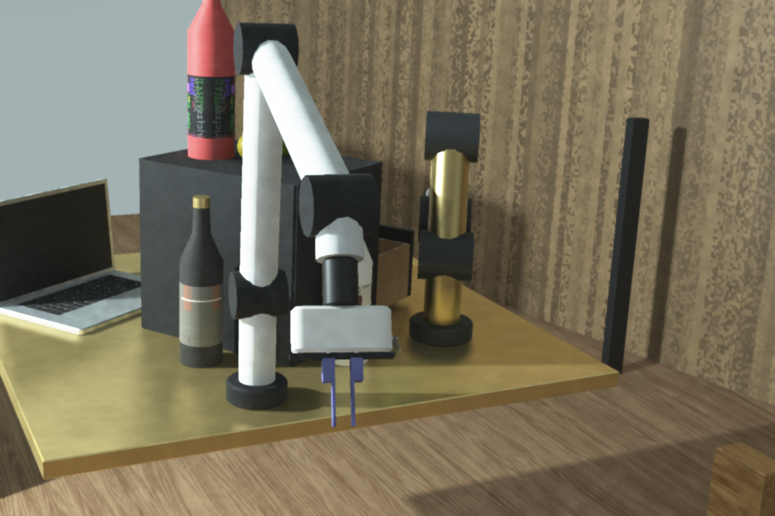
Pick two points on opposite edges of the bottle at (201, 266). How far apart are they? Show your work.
Actual size ≈ 30.6 cm
Edges: (201, 195), (201, 368)
Size in pixels = 368 − 195 = 173 px
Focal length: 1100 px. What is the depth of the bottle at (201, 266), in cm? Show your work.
Depth = focal length × actual size ÷ size in pixels = 1100 × 30.6 ÷ 173 = 194.6 cm
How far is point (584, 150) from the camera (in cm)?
471.9
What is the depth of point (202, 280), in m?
1.903
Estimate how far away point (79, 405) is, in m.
1.766
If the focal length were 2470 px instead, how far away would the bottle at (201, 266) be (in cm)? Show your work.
Depth = focal length × actual size ÷ size in pixels = 2470 × 30.6 ÷ 173 = 436.9 cm
